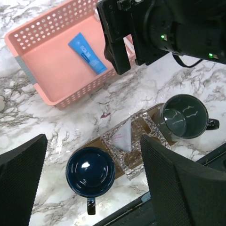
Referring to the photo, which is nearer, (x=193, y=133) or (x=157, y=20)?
(x=157, y=20)

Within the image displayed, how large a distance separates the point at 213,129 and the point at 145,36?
0.267m

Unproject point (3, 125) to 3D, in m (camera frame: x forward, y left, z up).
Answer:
(0.438, 0.271, -0.031)

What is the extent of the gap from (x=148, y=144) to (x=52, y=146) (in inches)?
14.18

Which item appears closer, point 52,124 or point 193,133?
point 193,133

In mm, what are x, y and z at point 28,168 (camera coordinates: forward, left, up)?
(109, 52, -34)

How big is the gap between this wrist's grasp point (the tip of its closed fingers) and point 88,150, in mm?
206

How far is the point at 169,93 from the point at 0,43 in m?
0.482

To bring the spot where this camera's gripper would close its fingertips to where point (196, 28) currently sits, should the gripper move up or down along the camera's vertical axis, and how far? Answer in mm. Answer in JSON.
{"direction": "up", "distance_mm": 98}

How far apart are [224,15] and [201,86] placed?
0.396 meters

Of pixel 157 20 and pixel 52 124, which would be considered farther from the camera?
pixel 52 124

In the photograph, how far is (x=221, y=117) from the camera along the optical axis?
1.634 feet

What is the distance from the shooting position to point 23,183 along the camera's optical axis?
10.3 cm

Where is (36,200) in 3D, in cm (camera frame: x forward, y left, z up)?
(40.6, 17.4, -20.0)

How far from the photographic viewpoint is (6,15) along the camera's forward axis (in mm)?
514

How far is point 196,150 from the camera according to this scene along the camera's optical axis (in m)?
0.470

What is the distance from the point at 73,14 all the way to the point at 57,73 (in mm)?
162

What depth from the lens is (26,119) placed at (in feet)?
1.466

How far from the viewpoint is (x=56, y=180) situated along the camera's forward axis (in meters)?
0.421

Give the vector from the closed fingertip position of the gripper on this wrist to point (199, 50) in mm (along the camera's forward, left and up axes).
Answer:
(34, -99, 81)

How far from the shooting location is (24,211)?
10.3 cm

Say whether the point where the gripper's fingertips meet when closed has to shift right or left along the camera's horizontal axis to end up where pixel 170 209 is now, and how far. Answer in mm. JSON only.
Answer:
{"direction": "right", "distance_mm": 43}

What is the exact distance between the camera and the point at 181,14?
15.4 centimetres

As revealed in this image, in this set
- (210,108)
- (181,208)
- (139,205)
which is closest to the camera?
(181,208)

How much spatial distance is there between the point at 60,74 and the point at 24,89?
10.2 centimetres

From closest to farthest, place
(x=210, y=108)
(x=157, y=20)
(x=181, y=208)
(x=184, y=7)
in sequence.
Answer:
(x=181, y=208) < (x=184, y=7) < (x=157, y=20) < (x=210, y=108)

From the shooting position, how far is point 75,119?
459 millimetres
